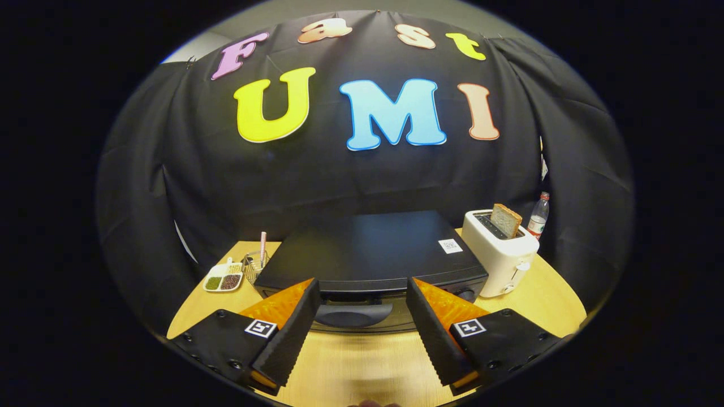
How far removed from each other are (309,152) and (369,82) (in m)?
0.350

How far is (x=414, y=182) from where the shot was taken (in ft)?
2.039

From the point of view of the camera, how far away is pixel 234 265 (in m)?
0.387

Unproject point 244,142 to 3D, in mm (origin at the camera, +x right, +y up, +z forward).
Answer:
(-433, 257, 497)

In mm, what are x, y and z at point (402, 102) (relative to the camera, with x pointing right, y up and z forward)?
(121, 408, 518)

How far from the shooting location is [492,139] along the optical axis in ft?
1.908

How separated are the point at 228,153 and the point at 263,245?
440 millimetres

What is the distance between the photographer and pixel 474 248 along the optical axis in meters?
0.360

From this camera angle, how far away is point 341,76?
46.7cm

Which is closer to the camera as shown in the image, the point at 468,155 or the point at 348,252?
the point at 348,252

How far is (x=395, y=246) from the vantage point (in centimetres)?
26.9

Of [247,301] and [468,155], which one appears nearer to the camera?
[247,301]

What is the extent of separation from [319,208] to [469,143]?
63.0 centimetres

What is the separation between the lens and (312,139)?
0.536 m

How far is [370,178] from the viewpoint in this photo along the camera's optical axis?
0.603 metres

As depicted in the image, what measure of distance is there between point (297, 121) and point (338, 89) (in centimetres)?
18.7

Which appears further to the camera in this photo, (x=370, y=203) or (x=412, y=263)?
(x=370, y=203)

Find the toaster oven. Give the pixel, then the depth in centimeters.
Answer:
[370, 254], 25.4 centimeters
